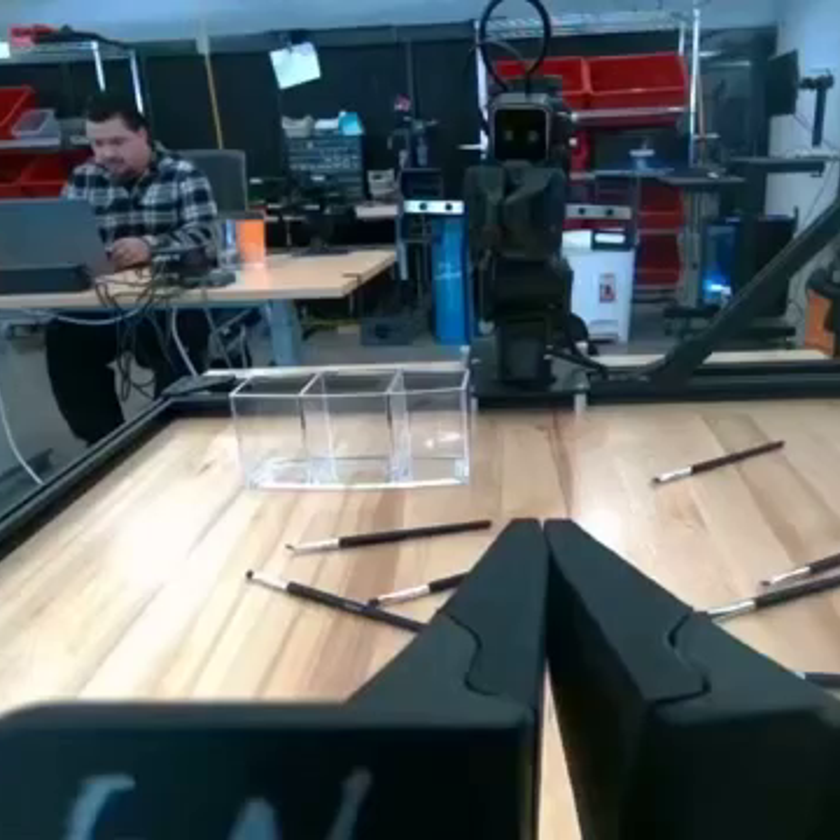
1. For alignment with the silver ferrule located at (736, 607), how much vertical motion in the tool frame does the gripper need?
183 mm down in the wrist view.
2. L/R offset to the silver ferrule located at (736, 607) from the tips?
134 mm right or so.
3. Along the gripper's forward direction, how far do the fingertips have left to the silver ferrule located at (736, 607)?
Approximately 265 mm.
